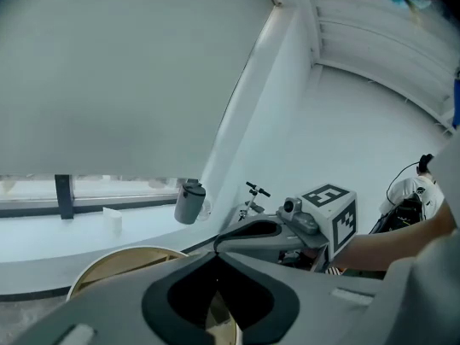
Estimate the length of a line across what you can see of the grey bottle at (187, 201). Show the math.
Physical span ~ 18.1 cm
Edge pixels: (178, 199), (202, 205)
Apparent span = sqrt((202 - 178)**2 + (205 - 199)**2) = 25 px
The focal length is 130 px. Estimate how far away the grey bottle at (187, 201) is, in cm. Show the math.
Depth = focal length * physical span / apparent span = 130 * 18.1 / 25 = 94.1 cm
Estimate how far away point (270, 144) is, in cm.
131.0
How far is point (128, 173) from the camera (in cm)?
63.8
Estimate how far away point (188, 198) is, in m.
0.887
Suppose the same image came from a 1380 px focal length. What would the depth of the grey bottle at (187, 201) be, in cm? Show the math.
Depth = focal length * physical span / apparent span = 1380 * 18.1 / 25 = 999.1 cm
